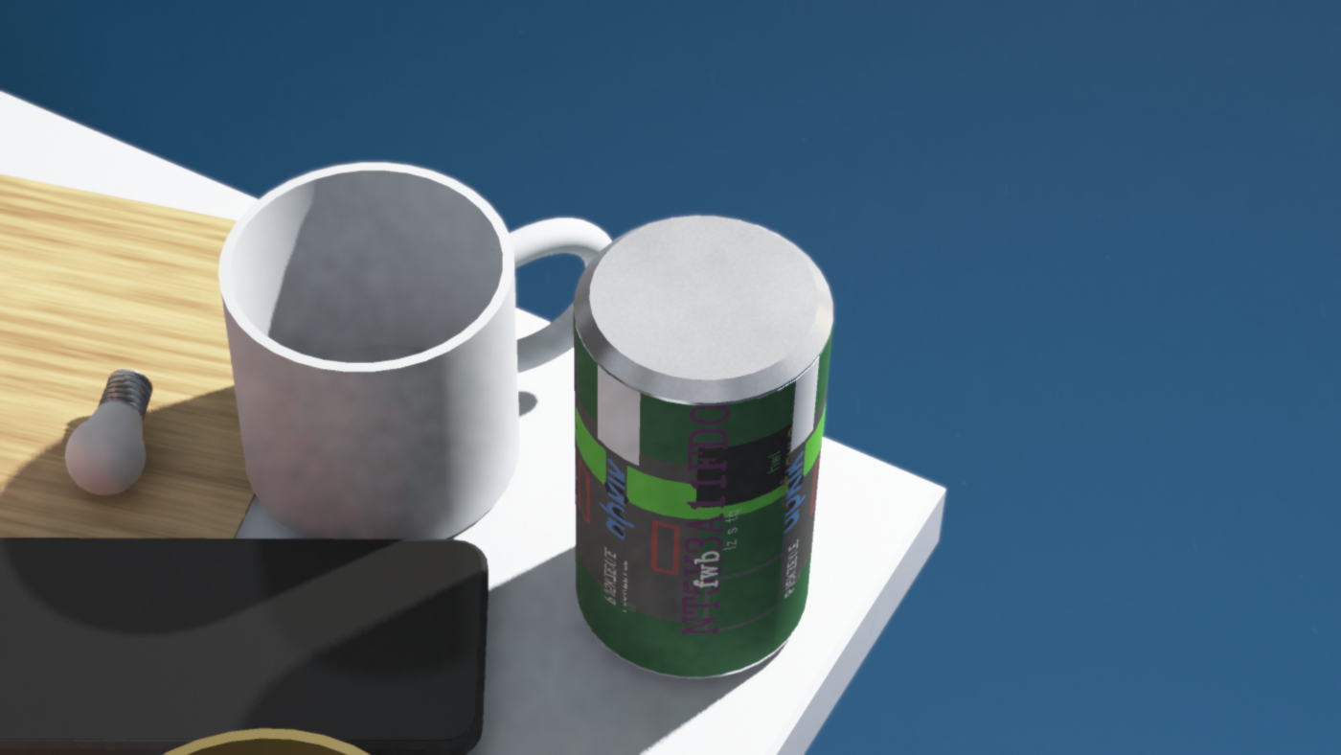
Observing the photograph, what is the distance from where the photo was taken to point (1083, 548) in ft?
6.30

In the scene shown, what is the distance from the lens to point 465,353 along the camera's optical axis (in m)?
0.75

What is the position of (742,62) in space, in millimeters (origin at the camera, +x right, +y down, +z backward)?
(59, -256, -2256)

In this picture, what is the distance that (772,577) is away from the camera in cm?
74.5

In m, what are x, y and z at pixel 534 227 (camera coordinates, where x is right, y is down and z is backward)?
(-0.039, -0.043, -0.791)

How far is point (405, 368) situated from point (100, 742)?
12.9cm

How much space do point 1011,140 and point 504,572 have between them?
1.46m

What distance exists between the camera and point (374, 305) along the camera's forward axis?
0.83 metres

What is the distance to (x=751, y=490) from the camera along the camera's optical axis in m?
0.71

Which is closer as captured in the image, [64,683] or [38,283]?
[64,683]

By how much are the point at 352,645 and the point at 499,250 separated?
0.12 meters

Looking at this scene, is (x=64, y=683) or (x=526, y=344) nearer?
(x=64, y=683)

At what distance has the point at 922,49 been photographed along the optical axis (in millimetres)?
2272

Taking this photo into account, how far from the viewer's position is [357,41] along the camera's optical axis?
2264mm

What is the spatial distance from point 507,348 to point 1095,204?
4.695 ft

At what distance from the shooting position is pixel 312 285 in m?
0.82

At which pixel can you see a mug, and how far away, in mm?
[375,302], 834 mm

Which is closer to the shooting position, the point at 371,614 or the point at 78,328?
the point at 371,614
